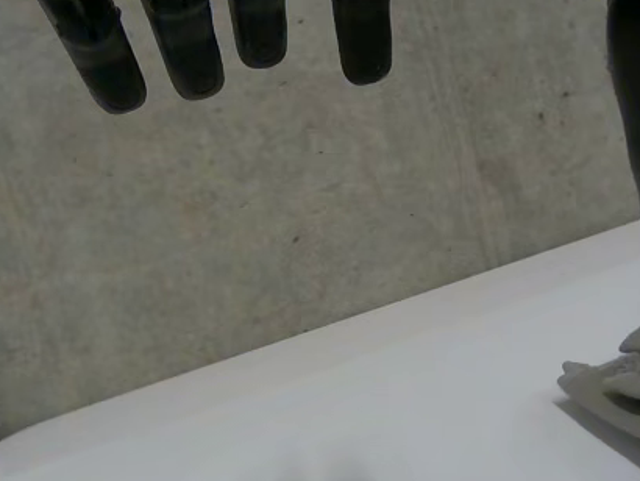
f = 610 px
distance from camera to the point at (52, 391)?
~65.6 centimetres
Are the camera and the point at (270, 342) separated by more than 54 centimetres? Yes or no?
Yes
depth of the point at (456, 253)
~68.8 centimetres
Give the depth of the point at (258, 306) relative to the camera.
~67.0 centimetres
Compare the depth of the point at (600, 60) and the point at (128, 417). Which is farther?
The point at (600, 60)
How far does the camera sit from the point at (469, 330)?
~51.7 centimetres
